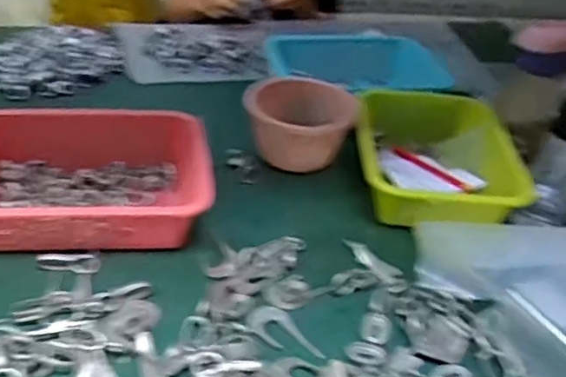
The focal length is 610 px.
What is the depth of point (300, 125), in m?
0.818
